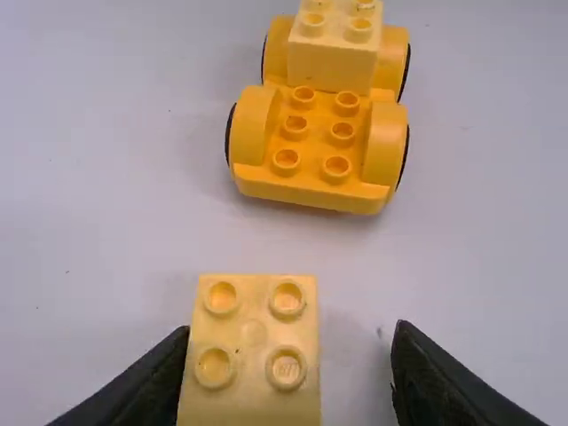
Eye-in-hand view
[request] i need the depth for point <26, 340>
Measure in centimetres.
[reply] about 10.4 cm
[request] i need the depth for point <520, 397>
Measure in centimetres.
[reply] about 9.8 cm
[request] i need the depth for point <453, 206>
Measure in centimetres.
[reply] about 13.2 cm
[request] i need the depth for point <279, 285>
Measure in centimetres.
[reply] about 9.1 cm
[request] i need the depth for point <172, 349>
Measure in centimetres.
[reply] about 7.8 cm
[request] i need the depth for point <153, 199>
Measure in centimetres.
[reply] about 13.2 cm
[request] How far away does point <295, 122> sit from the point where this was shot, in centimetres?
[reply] about 12.3 cm
